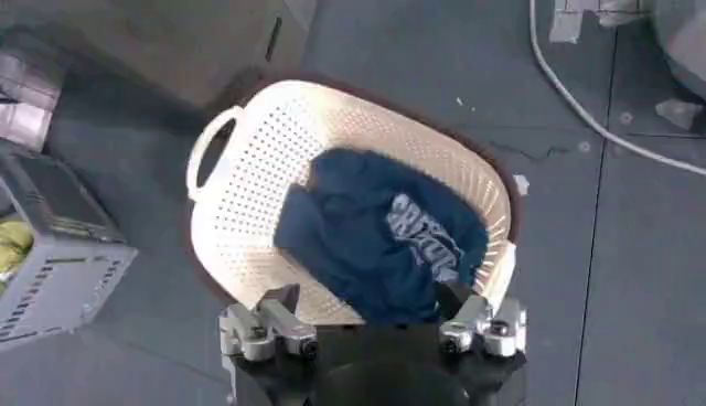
closer to camera: the spot at pixel (x=701, y=134) or the spot at pixel (x=310, y=68)?
The spot at pixel (x=701, y=134).
farther from camera: the spot at pixel (x=646, y=18) than the spot at pixel (x=181, y=142)? (yes/no)
No.
distance camera the spot at pixel (x=542, y=372)
Use cm.
About 37.3 cm.
camera to the spot at pixel (x=179, y=147) distance pls
Use cm.
About 59.1 cm.
